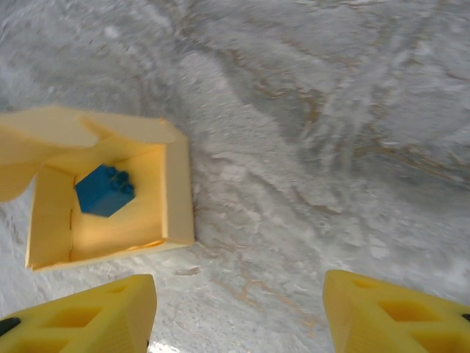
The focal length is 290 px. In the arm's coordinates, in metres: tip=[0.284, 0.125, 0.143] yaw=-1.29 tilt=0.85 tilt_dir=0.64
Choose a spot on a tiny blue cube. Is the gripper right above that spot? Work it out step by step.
Tiny blue cube: pixel (105, 190)
Going straight down, the gripper lands at: (304, 280)
Gap right in the picture ≈ -0.165 m
Gap up in the picture ≈ 0.078 m
Picture right, in the arm's axes = (cos(yaw), sin(yaw)) = (cos(-1.29), sin(-1.29)) = (0.277, -0.961)
Picture up, in the arm's axes = (-sin(yaw), cos(yaw)) = (0.961, 0.277)
Move = gap right × picture right + gap up × picture up = -0.165 × (0.277, -0.961) + 0.078 × (0.961, 0.277) = (0.029, 0.180) m
Goal = tip + move = (0.284, 0.125) + (0.029, 0.180) = (0.313, 0.305) m
Length of the move = √(0.029² + 0.180²) = 0.182 m
Lined up (within 0.02 m)? 0.182 ≥ 0.02, so no
